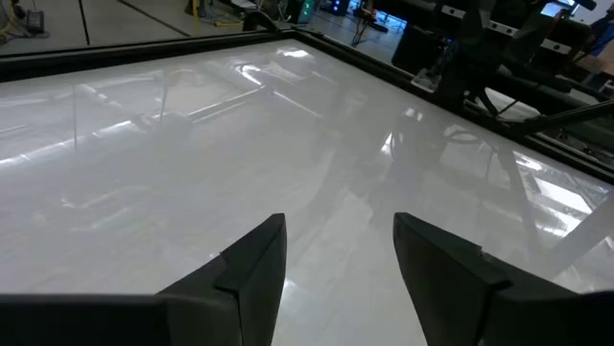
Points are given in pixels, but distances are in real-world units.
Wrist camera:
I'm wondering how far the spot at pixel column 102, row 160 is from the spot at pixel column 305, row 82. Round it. That's roughly 0.34m.
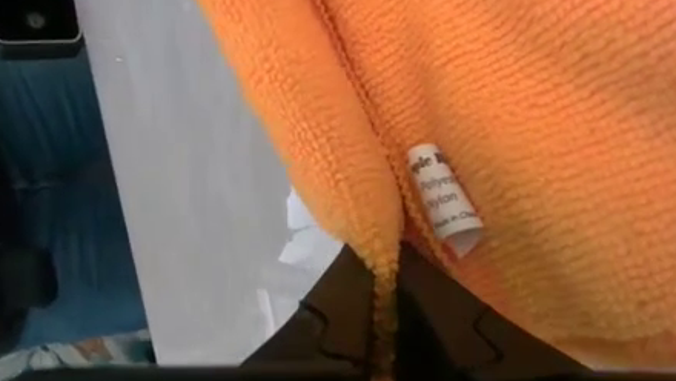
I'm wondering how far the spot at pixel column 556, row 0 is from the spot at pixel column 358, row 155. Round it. That's roughly 0.05m.
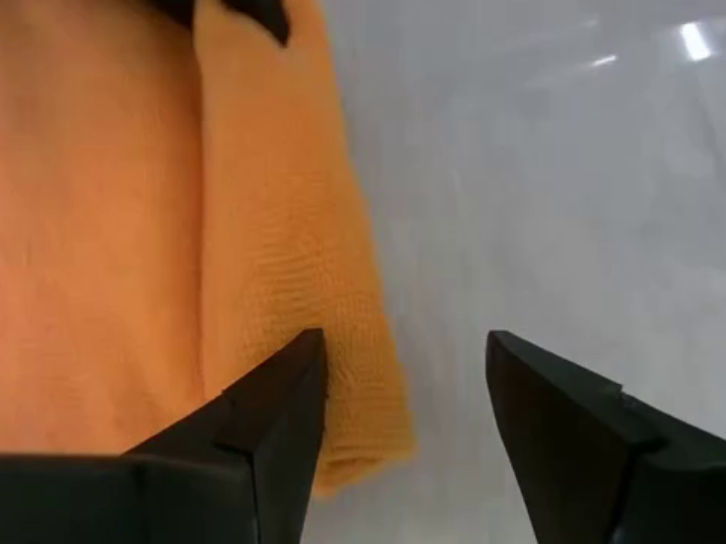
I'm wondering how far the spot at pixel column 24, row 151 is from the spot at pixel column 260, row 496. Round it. That's roughly 0.13m.
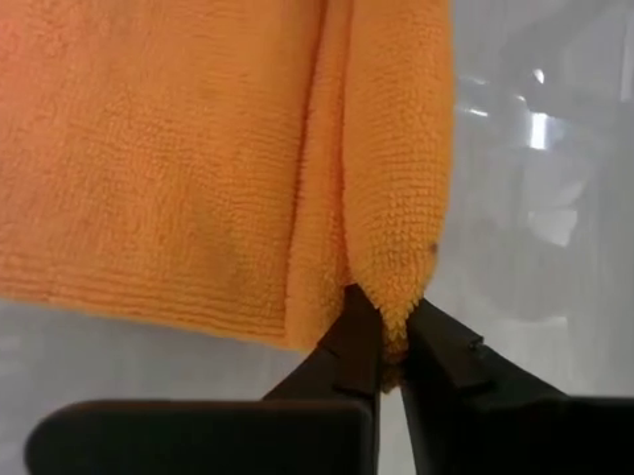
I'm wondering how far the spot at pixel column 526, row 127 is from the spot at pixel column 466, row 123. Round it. That's roughly 0.03m.
